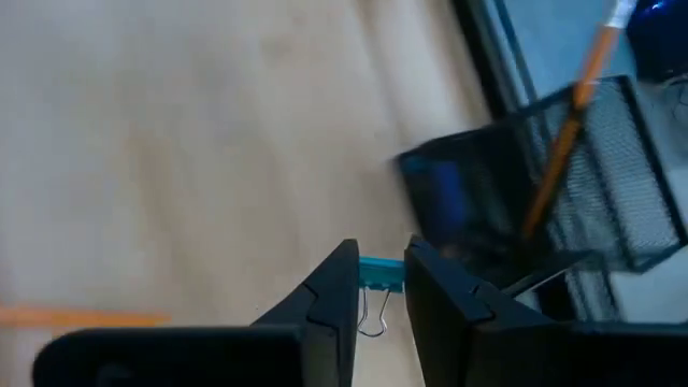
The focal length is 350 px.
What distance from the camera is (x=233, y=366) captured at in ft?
0.116

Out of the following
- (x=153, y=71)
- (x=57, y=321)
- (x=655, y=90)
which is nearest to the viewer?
(x=57, y=321)

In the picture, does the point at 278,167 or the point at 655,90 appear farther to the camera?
the point at 655,90

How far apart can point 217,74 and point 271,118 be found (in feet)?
0.129

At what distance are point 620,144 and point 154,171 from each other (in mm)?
256

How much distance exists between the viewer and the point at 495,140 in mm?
231

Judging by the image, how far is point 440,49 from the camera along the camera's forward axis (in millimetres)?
282

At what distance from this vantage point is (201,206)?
188 millimetres

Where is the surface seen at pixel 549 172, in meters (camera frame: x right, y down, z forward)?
(0.119, -0.013, 0.209)

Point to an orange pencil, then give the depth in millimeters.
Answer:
(569, 129), 190 millimeters

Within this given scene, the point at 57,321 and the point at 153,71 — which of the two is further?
the point at 153,71

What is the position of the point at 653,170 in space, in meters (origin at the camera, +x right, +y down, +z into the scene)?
(0.169, -0.014, 0.194)

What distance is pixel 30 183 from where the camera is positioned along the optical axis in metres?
0.160

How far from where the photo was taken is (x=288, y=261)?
0.202 meters

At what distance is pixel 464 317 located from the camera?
0.062 metres

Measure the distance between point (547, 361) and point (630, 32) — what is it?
2779mm

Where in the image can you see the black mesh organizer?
[559, 216]

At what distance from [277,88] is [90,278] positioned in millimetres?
142

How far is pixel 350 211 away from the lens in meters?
0.224

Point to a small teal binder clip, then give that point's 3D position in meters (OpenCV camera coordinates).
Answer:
(376, 275), at (0.008, 0.024, 0.104)
